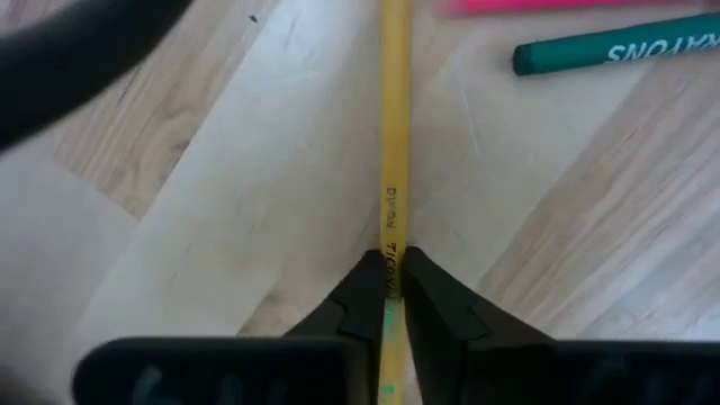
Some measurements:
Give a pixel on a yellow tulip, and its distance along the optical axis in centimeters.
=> No yellow tulip in view.
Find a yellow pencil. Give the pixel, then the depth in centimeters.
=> x=393, y=124, 8.7 centimeters
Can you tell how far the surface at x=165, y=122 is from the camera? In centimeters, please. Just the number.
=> 9.5
